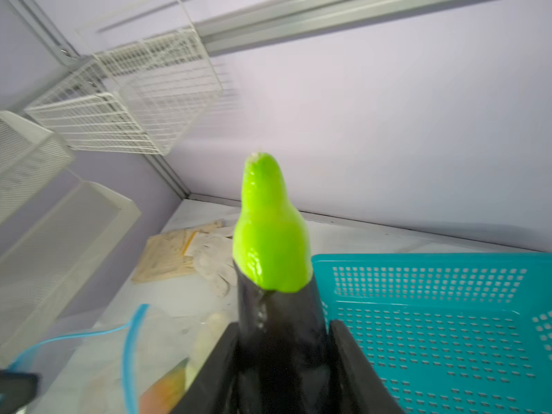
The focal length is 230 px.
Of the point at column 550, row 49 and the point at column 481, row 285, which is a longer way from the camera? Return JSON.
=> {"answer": "point at column 481, row 285"}
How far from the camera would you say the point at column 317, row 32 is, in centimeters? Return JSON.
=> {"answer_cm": 27.4}
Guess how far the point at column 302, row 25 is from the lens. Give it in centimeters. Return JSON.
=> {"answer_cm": 26.0}
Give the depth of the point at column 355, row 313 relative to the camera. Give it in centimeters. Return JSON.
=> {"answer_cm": 41.0}
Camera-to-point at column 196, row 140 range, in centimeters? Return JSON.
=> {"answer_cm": 56.3}
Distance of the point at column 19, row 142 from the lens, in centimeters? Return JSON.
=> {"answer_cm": 45.4}
